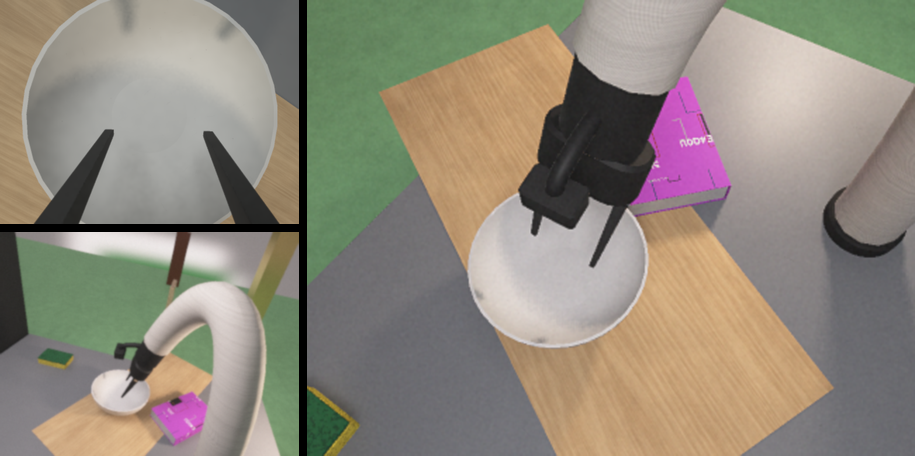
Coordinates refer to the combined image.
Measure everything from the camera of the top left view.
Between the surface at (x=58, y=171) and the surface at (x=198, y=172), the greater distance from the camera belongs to the surface at (x=198, y=172).
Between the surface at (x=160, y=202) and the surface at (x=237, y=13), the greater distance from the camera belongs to the surface at (x=237, y=13).
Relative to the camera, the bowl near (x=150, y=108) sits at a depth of 7.9 inches.
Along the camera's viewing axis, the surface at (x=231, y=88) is 7.4 inches out.
